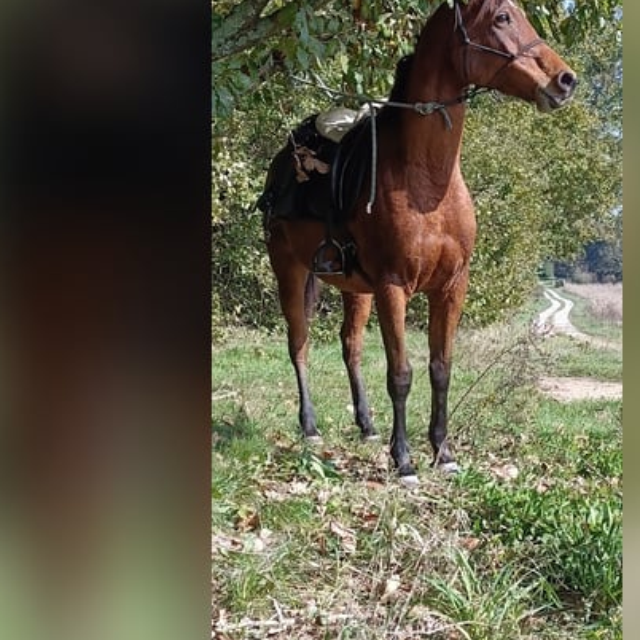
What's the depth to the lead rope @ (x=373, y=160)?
Around 479 centimetres
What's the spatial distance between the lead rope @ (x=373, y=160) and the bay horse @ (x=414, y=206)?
Around 26 centimetres
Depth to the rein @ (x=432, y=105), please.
Around 467 centimetres
